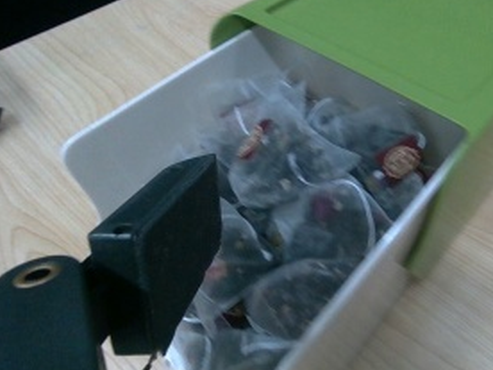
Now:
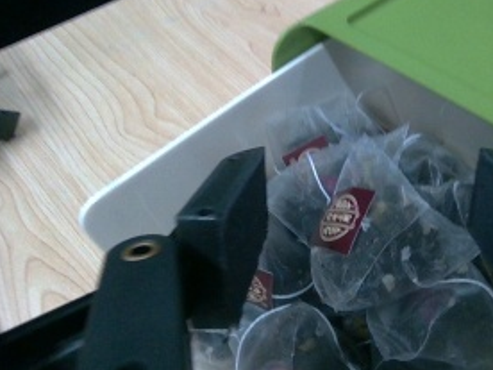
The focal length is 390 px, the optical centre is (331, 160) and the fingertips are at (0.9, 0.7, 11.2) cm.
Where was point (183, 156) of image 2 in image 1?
[138, 116]
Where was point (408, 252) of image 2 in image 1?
[295, 160]
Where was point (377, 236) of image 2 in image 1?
[274, 148]
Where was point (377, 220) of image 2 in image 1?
[274, 138]
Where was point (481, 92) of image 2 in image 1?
[360, 56]
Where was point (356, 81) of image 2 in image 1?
[282, 61]
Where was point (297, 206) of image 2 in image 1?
[227, 146]
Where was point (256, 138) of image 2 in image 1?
[200, 103]
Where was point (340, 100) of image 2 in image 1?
[272, 77]
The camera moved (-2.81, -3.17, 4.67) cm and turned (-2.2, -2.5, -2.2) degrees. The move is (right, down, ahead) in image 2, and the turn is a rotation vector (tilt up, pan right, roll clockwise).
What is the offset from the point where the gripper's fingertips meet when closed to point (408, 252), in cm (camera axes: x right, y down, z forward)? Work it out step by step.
Same point in image 1: (295, 160)
Lens distortion: small
Without the rotation = (295, 160) rotated by (2.2, 2.5, 2.2) degrees = (312, 144)
Parallax in y = 144 - 252 = -108 px
Pixels from centre = 144 - 160 = -16 px
Depth = (focal length · move down - pixels from centre · move ahead) / parallax = (390 · (-3.17) - (-16) · 4.67) / (-108) = (-1236.3 - (-74.72)) / (-108) = -1161.58 / (-108) = 10.8 cm
Right of the camera = (x - centre x) · depth / focal length = (408 - 331) · 10.8 / 390 = 2.1 cm
Down from the camera = (y - centre y) · depth / focal length = (252 - 160) · 10.8 / 390 = 2.5 cm
Offset = (right, down, depth) - fingertips = (2.1, 2.5, 10.8) - (0.9, 0.7, 11.2) = (1.2, 1.8, -0.4) cm
Would the fingertips close on that exact spot? maybe
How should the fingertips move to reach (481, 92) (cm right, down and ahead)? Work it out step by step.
Same point in image 1: (360, 56)
Lens distortion: small
Without the rotation = (360, 56) rotated by (2.2, 2.5, 2.2) degrees = (382, 41)
Parallax in x = 382 - 481 = -99 px
Pixels from centre = 382 - 331 = 51 px
Depth = (focal length · move right - pixels from centre · move ahead) / parallax = (390 · (-2.81) - 51 · 4.67) / (-99) = (-1095.9 - 238.17) / (-99) = -1334.07 / (-99) = 13.5 cm
Right of the camera = (x - centre x) · depth / focal length = (481 - 331) · 13.5 / 390 = 5.2 cm
Down from the camera = (y - centre y) · depth / focal length = (92 - 160) · 13.5 / 390 = -2.4 cm
Offset = (right, down, depth) - fingertips = (5.2, -2.4, 13.5) - (0.9, 0.7, 11.2) = (4.3, -3.1, 2.3) cm
Would the fingertips close on that exact spot? no
